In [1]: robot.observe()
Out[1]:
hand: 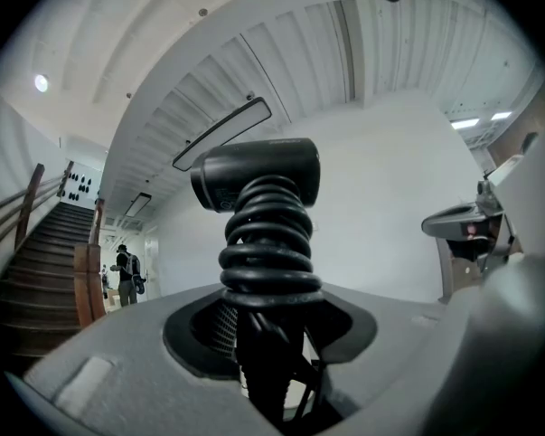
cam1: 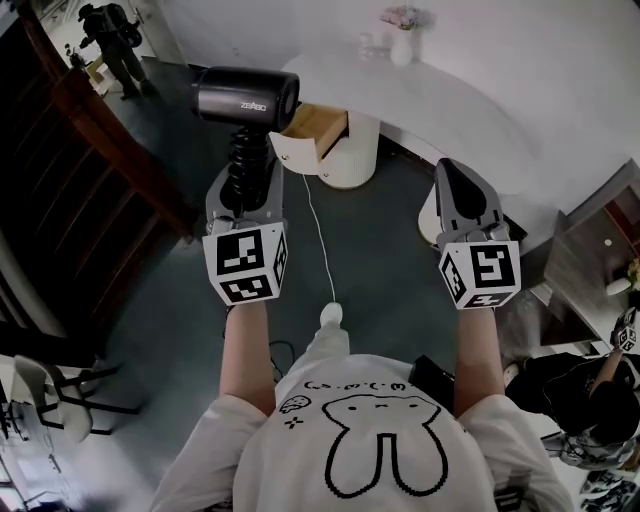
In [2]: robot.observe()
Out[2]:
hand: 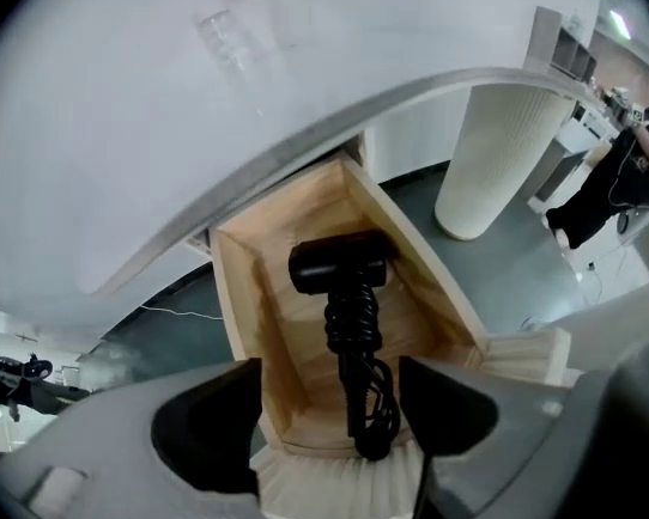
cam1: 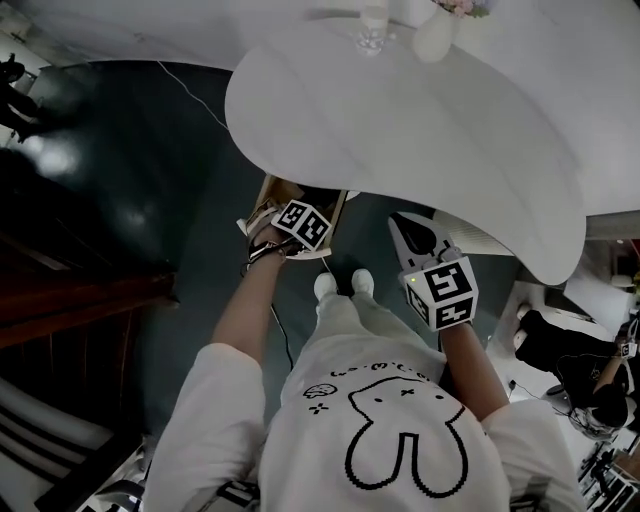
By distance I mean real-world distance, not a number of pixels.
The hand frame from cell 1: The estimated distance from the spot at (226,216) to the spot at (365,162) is 160.1 cm.
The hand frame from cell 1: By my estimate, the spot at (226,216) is 162.9 cm from the camera.
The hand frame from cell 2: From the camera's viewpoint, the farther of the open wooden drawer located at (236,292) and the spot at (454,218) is the spot at (454,218).
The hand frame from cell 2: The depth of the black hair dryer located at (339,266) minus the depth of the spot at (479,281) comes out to -49.6 cm.
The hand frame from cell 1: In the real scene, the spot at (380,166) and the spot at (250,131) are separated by 144.5 cm, point to point.
